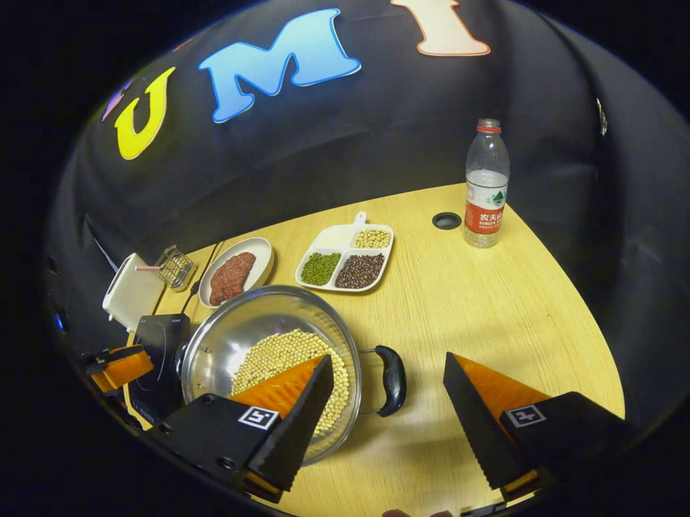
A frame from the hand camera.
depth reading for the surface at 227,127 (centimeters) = 41.1
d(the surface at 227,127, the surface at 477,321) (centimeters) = 65.5
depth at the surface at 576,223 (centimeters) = 38.9
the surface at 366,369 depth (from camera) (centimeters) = 24.5
